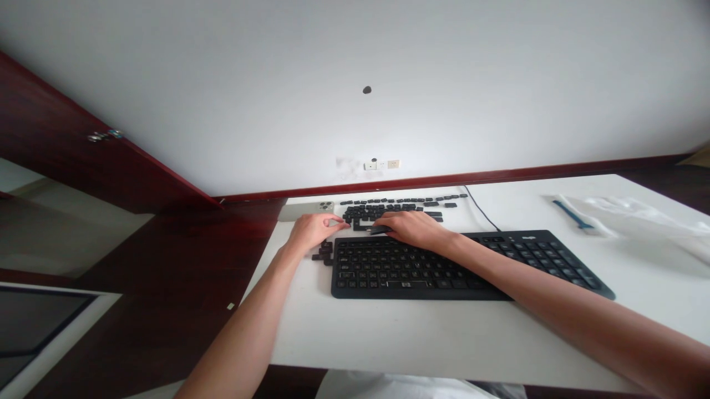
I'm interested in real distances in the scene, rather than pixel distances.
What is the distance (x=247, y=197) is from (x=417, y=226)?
6.504 ft

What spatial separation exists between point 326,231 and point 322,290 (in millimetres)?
143

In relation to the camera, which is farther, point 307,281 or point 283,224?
point 283,224

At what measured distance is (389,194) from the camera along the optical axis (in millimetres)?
501

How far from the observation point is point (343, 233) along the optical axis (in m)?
0.411

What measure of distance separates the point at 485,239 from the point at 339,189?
1350 mm

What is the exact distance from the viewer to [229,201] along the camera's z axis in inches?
74.56

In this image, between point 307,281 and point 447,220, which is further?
point 447,220

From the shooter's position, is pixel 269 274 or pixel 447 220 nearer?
pixel 269 274

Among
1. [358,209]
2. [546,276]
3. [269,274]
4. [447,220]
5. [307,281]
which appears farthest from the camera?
[358,209]

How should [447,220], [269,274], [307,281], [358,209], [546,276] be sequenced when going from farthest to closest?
[358,209] > [447,220] > [307,281] > [269,274] > [546,276]

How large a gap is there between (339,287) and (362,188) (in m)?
1.295

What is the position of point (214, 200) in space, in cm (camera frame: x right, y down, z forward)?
(-136.3, 2.3, 177.4)

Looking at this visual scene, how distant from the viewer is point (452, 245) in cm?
27.5

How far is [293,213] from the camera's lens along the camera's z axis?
1.655 feet

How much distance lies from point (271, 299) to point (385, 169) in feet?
4.157

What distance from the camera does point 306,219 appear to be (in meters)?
0.373

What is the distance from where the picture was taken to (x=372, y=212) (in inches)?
17.94

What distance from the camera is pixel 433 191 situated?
0.488 m

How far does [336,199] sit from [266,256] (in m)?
0.266

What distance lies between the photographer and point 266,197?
187.7cm

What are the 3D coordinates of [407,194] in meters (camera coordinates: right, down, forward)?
(0.176, -0.015, 0.490)

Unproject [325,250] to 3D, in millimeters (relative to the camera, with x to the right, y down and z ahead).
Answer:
(-46, 154, 387)
